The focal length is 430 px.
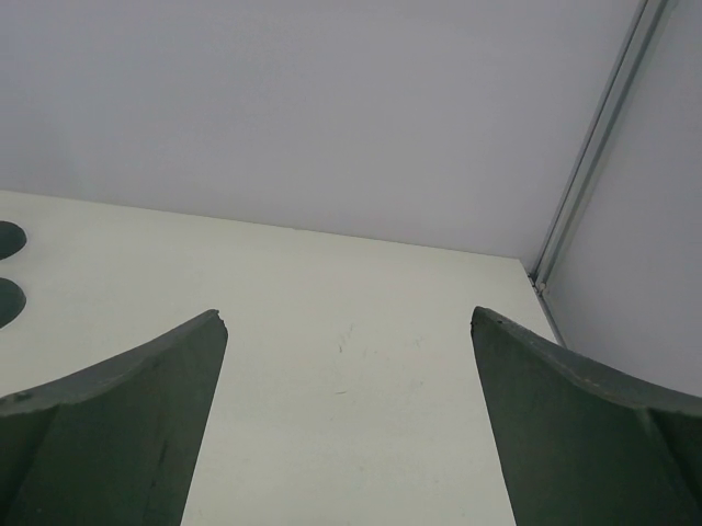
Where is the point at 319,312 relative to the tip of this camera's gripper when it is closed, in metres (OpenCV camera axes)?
(-0.042, 0.042, 0.425)

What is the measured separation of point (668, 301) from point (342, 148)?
1.585 feet

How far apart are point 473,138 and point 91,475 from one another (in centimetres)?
67.5

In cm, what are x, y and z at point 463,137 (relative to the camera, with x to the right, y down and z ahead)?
(17.2, -20.4, 66.2)

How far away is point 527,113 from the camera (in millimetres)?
633

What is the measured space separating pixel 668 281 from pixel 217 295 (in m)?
0.547

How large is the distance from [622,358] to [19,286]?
76.6 centimetres

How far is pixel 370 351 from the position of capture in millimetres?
524

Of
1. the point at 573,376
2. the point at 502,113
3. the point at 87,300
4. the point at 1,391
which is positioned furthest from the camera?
the point at 502,113

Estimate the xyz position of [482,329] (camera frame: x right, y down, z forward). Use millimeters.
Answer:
(42, 20, 139)

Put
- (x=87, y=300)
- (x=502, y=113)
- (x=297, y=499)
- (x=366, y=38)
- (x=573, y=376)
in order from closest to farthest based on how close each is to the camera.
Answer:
(x=573, y=376) < (x=297, y=499) < (x=87, y=300) < (x=366, y=38) < (x=502, y=113)

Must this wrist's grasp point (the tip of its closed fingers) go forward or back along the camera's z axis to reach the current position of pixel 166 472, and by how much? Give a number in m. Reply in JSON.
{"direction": "back", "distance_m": 0.046}

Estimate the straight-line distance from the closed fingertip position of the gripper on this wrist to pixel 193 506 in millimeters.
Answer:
298

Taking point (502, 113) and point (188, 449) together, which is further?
point (502, 113)

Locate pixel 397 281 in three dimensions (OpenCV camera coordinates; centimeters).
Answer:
(7.0, 1.9, 65.8)

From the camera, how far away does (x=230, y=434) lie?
40.8 centimetres

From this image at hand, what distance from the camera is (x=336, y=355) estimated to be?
0.511m

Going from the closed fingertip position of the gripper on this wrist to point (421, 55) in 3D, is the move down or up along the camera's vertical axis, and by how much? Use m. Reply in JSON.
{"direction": "up", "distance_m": 0.320}

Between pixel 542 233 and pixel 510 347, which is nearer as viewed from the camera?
pixel 510 347

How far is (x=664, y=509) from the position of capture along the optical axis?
0.204 ft

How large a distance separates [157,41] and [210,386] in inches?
25.80

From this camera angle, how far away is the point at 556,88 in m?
0.611

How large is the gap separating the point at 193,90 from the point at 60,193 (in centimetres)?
34.1

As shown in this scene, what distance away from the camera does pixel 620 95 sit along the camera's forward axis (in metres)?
0.591

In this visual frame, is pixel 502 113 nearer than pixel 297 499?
No

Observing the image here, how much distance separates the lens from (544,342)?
10.9 centimetres

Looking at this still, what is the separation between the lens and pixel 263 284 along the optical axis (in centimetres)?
61.4
